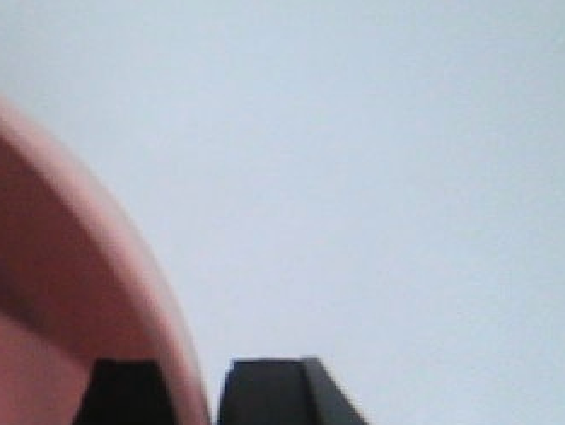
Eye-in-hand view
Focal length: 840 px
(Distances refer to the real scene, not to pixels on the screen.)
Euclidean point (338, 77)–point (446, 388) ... 12.9 cm
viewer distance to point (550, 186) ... 36.9 cm
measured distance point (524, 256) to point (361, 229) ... 7.7 cm
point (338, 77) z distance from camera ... 32.9 cm
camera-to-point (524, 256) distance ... 36.2 cm
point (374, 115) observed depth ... 33.5 cm
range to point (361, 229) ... 33.1 cm
